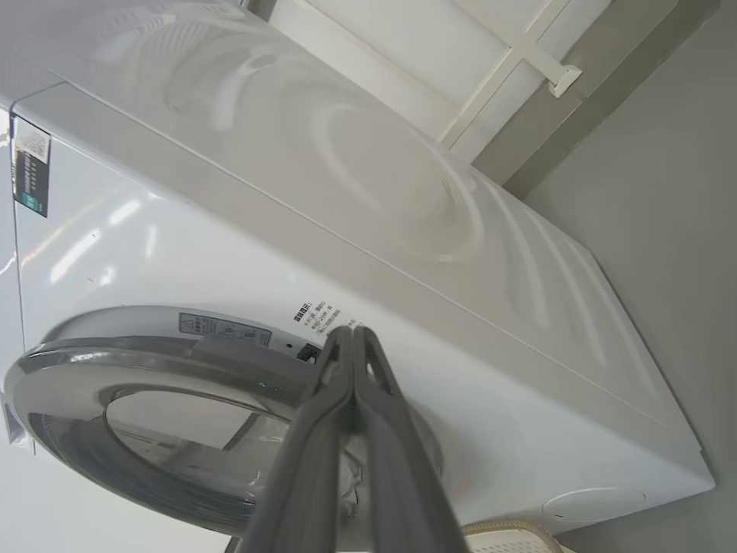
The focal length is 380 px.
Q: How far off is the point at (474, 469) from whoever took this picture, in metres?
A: 0.384 m
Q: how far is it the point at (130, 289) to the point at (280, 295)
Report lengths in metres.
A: 0.106 m
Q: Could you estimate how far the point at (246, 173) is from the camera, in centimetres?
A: 25.0 cm
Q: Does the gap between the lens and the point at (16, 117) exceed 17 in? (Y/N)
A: N
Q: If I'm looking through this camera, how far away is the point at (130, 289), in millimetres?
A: 249 mm
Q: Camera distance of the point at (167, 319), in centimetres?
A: 26.4 cm
